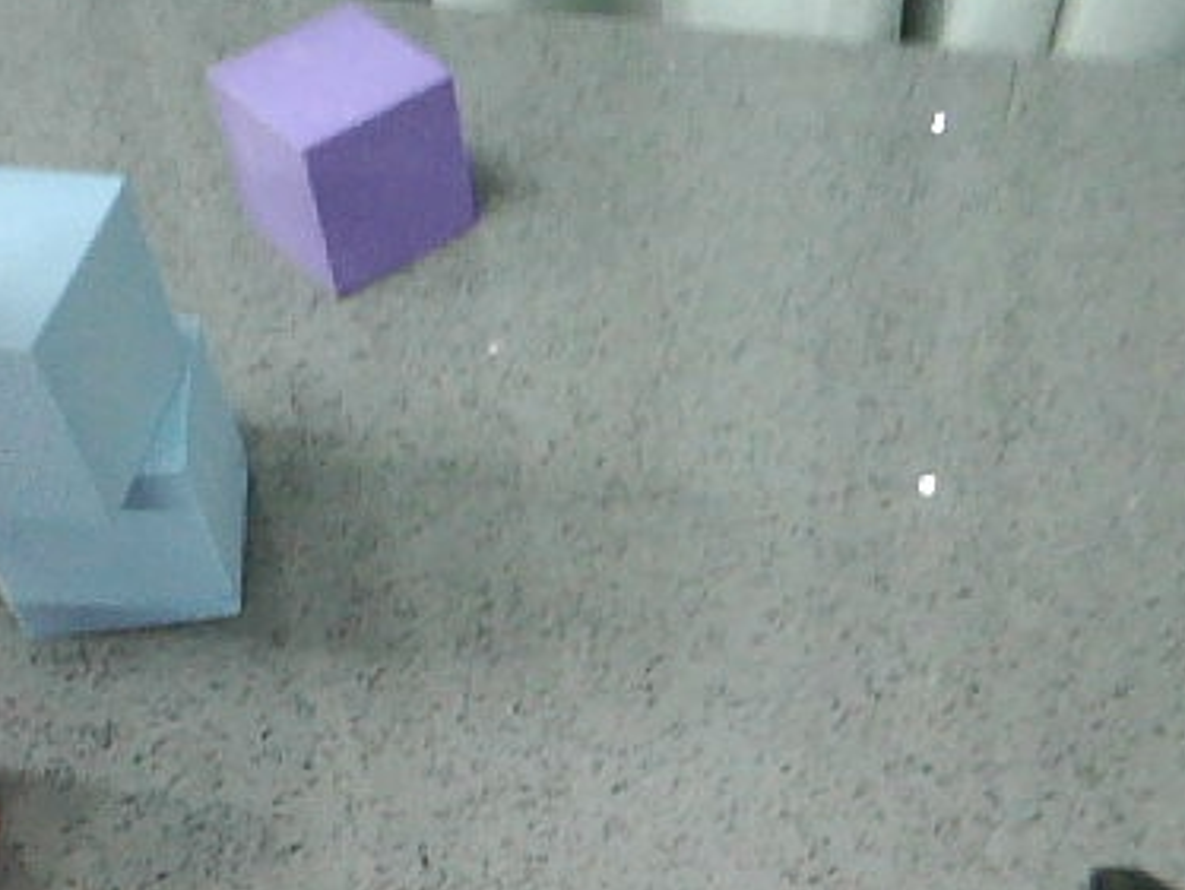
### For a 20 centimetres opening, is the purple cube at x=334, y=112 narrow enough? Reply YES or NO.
YES.

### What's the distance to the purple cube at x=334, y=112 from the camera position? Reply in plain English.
49.8 centimetres.

